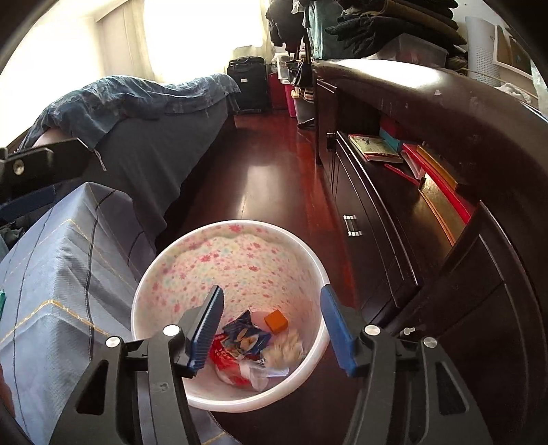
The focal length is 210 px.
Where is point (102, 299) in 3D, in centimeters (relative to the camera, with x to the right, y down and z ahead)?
(-23.3, 8.9, 21.1)

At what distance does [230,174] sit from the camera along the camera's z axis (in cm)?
122.9

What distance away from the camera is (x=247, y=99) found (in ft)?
6.797

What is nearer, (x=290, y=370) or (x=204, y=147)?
(x=290, y=370)

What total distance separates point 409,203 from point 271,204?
694mm

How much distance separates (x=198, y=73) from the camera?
2044 mm

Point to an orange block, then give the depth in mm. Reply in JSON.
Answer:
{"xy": [275, 321], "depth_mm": 392}

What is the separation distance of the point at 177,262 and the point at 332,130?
2.356 feet

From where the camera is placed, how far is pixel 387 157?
481mm

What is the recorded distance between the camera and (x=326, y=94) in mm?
677

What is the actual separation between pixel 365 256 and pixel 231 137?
1.645 m

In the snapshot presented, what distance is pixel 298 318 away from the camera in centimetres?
35.5

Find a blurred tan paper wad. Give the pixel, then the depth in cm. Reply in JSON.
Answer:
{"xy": [286, 348], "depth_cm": 35.3}

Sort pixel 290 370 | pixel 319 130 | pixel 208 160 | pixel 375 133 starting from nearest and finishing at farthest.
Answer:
1. pixel 290 370
2. pixel 375 133
3. pixel 319 130
4. pixel 208 160

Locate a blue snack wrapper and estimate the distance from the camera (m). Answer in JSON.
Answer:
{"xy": [245, 337], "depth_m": 0.354}

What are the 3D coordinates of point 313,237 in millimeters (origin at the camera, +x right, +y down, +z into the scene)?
(171, 6, 825)

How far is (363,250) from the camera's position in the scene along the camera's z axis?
487 millimetres

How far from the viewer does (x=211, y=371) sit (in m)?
0.300

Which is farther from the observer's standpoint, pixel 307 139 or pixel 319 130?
pixel 307 139

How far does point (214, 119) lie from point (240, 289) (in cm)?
129.0
